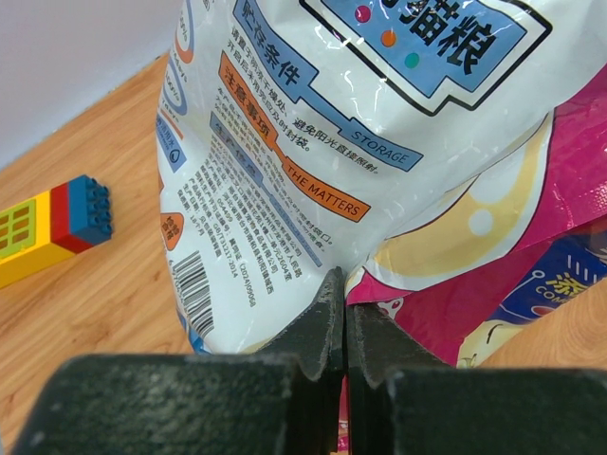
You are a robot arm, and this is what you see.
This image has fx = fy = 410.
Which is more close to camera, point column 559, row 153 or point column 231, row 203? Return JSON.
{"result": "point column 559, row 153"}
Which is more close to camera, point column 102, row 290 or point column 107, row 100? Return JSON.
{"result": "point column 102, row 290"}
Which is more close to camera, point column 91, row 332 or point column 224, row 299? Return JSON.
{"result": "point column 224, row 299"}
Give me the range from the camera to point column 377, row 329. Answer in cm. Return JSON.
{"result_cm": 9.1}
